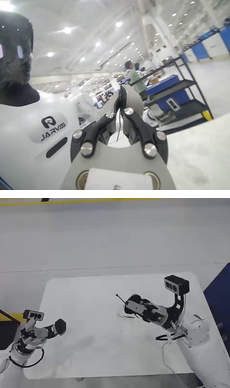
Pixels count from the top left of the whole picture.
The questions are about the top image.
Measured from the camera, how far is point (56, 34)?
2896 millimetres

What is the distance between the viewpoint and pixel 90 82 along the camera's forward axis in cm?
645.1

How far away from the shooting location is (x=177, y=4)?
12.459 feet

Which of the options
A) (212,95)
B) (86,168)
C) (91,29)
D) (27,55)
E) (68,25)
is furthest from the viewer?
(91,29)

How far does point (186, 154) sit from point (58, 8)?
3.813 meters

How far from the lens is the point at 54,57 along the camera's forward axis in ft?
12.181

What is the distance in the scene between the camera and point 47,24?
8.098ft

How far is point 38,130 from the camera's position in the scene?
19.9 cm

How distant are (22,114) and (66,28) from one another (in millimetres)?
3803

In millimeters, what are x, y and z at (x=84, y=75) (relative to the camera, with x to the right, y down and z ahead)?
(-2237, -1134, 6069)

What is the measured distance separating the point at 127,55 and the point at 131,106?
6835mm

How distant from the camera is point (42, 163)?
192mm

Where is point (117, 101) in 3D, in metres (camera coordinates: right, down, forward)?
(0.001, 0.013, 0.110)

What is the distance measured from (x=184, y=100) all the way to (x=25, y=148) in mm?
1838

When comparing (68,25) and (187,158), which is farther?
(68,25)

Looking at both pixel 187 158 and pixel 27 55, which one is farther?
pixel 187 158

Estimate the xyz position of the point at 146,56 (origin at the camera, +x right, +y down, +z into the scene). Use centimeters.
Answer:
(230.0, -263.0, 648.3)

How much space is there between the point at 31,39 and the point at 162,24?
5.793 metres

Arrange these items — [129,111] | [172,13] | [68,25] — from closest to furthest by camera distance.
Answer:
1. [129,111]
2. [68,25]
3. [172,13]

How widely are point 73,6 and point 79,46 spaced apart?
161.4 cm

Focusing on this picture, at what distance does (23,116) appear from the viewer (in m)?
0.198

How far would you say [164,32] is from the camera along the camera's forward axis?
14.248 ft

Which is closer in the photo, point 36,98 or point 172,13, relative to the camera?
point 36,98
